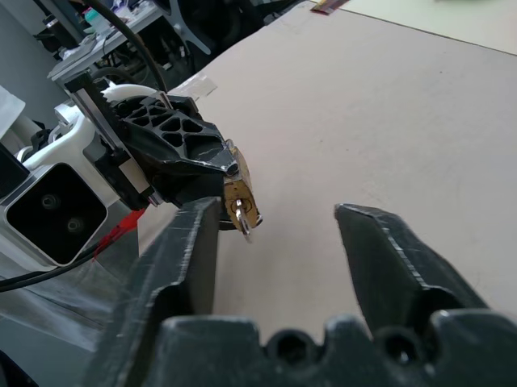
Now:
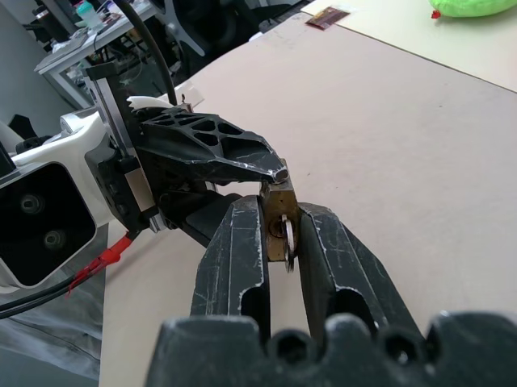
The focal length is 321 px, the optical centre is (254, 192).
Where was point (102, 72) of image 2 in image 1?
moved
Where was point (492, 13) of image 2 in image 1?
out of view
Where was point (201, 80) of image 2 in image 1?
[212, 71]
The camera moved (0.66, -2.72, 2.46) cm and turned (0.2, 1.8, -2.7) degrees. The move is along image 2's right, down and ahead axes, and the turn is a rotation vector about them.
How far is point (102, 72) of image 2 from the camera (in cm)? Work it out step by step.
In image 1: it moved, so can't triangulate
Depth ~ 12.9 cm
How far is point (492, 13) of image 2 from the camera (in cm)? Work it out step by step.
In image 1: out of view, so can't triangulate
Depth ~ 32.4 cm
